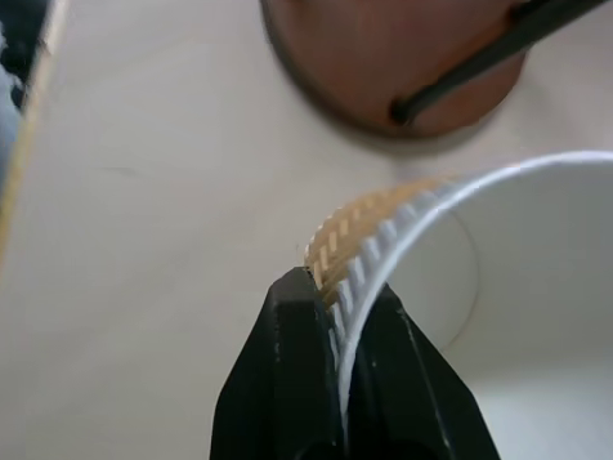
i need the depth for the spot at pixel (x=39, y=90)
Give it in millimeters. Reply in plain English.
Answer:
The spot at pixel (x=39, y=90) lies at roughly 158 mm from the camera.
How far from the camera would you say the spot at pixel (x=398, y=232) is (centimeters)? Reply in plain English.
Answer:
The z-distance from the camera to the spot at pixel (x=398, y=232) is 7.0 cm.
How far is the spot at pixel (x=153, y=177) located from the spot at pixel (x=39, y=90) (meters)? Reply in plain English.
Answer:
Measured point to point, the spot at pixel (x=153, y=177) and the spot at pixel (x=39, y=90) are 0.046 m apart.
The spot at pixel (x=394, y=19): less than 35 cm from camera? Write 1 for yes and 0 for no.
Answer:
1
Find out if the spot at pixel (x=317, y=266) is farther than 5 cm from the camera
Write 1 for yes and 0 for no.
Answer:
1
